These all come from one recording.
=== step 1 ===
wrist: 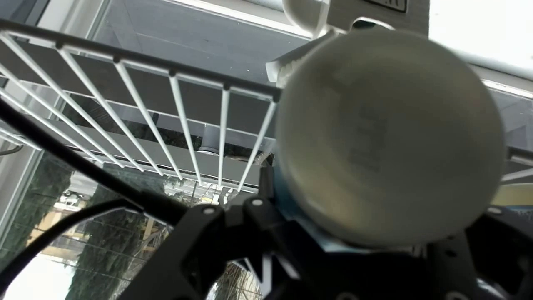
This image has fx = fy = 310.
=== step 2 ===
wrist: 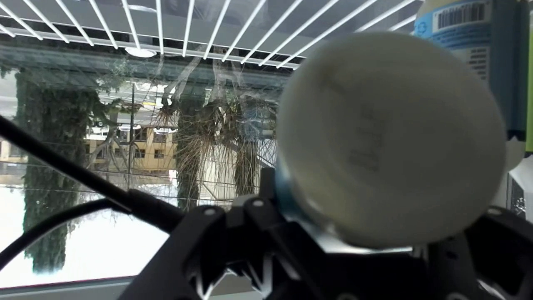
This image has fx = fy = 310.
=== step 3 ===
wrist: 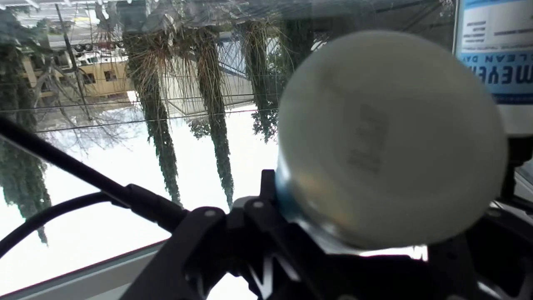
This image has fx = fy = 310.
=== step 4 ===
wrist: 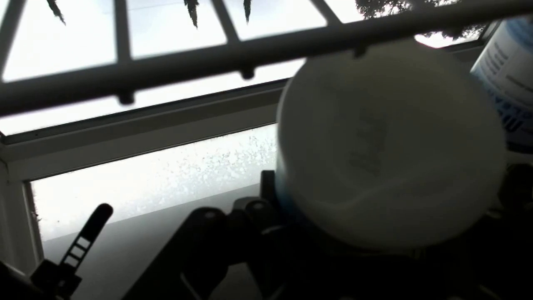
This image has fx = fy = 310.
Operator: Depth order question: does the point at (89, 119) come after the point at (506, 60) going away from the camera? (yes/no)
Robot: Yes
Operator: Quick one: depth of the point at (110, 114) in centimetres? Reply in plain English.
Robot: 46.0 cm or so.
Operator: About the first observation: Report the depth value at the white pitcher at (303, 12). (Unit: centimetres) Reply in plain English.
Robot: Roughly 34.6 cm from the viewpoint.
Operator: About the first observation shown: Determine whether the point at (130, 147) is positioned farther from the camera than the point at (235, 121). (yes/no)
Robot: Yes
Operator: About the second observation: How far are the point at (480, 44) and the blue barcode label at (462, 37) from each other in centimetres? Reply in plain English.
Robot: Somewhere around 1.1 cm.
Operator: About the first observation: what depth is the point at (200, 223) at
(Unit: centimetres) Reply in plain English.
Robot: It's about 10.9 cm away.
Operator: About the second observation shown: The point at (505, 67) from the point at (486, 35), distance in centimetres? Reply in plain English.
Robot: Roughly 2.2 cm in a straight line.
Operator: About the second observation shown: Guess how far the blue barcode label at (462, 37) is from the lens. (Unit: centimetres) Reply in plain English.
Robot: I'd say 19.3 cm.
